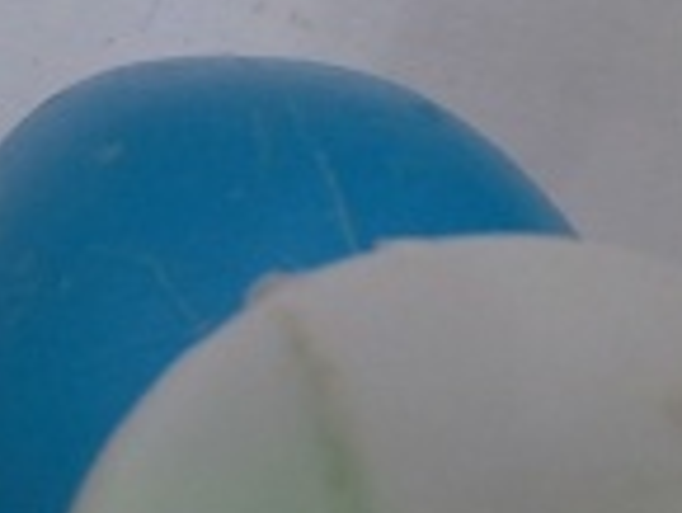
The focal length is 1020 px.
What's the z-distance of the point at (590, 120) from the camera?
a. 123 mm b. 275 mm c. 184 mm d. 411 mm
b

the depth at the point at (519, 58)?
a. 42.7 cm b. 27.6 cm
b

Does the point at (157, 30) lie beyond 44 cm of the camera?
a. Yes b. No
b

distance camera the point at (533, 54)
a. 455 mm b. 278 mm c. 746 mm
b

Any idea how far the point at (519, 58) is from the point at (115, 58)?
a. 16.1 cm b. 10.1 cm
b

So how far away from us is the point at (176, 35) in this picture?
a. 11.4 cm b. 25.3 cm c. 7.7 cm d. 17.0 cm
b

